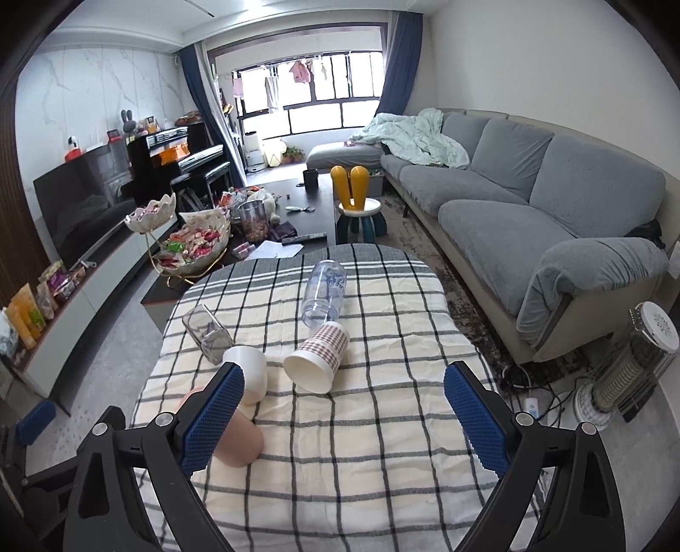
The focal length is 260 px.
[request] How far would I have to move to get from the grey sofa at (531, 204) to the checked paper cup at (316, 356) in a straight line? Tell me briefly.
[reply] It's about 1.468 metres.
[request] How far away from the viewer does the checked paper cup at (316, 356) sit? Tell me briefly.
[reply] Depth: 0.327 metres.
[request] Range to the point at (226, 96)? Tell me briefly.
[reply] Roughly 3.041 metres.
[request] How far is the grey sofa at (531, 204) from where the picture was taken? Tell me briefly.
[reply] About 1.133 metres from the camera.
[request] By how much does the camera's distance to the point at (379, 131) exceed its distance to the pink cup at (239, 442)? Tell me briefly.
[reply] The gap is 2.068 metres.
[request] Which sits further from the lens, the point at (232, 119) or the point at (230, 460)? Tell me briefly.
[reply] I'd go with the point at (232, 119).
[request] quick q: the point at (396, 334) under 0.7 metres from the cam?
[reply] yes
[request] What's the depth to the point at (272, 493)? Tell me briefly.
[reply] The point at (272, 493) sits about 0.238 metres away.
